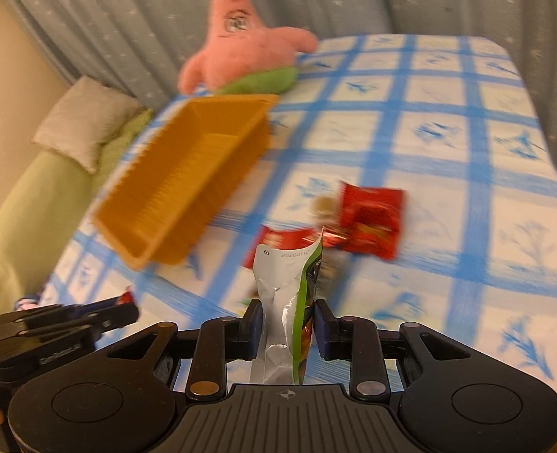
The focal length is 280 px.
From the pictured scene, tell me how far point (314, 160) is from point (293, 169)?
2.8 cm

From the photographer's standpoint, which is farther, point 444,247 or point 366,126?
point 366,126

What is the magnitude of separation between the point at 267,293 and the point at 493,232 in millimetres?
211

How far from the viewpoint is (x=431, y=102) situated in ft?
1.056

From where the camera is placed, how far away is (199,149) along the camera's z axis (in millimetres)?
465

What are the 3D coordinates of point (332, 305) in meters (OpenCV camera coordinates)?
(0.046, 0.067, 0.232)

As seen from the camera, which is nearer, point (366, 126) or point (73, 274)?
point (366, 126)

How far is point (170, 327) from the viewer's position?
0.289 feet

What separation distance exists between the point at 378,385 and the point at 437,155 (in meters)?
0.289

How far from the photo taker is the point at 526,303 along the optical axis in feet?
0.513

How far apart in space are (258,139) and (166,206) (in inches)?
6.93

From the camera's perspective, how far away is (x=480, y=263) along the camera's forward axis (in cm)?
19.5

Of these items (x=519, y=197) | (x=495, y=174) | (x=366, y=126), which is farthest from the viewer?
(x=366, y=126)

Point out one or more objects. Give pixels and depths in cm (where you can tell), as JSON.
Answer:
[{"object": "white-and-green snack pouch", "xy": [286, 295]}, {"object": "pink star-shaped plush toy", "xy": [246, 51], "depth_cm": 38.3}]

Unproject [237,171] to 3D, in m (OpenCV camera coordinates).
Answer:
(-0.051, -0.070, 0.351)

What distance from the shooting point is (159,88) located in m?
1.085

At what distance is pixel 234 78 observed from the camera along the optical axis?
16.19 inches

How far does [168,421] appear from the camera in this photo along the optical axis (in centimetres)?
4.4
